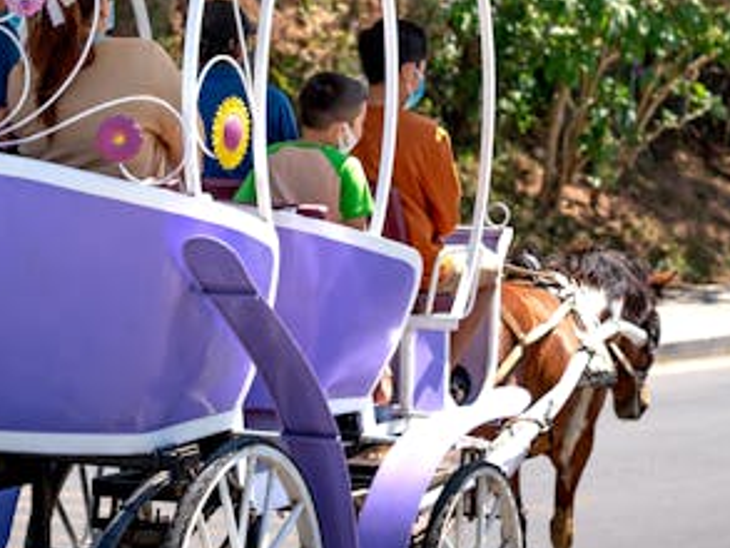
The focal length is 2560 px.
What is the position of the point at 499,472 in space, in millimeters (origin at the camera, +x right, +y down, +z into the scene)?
(417, 614, 7941)

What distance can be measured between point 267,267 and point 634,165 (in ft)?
69.7

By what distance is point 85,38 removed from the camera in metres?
7.17

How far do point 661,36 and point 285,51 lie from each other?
3355 millimetres

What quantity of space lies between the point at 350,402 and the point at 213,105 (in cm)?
103

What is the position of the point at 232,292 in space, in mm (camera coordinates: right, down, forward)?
(-341, 48, 6610)

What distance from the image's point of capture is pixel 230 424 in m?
7.12

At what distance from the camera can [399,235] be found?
336 inches

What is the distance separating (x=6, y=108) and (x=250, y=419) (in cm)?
124

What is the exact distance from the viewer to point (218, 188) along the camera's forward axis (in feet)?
25.2

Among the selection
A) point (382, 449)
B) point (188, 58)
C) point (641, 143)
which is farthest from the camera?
point (641, 143)

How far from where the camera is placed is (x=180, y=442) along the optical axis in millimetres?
6904

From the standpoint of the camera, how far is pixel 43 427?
6.82 meters

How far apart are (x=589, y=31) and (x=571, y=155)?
2.34 m

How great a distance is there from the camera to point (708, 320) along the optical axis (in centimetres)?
2185

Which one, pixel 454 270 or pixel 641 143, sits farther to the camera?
pixel 641 143

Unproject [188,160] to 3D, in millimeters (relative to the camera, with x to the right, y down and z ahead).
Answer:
(-459, -294, 6633)

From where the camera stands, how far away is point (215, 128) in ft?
22.4

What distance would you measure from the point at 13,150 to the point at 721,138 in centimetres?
2427

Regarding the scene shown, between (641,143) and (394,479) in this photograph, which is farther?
(641,143)

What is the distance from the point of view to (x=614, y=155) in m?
24.7

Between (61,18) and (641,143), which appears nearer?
(61,18)

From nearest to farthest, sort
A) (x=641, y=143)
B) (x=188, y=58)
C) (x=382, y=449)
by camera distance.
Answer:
1. (x=188, y=58)
2. (x=382, y=449)
3. (x=641, y=143)
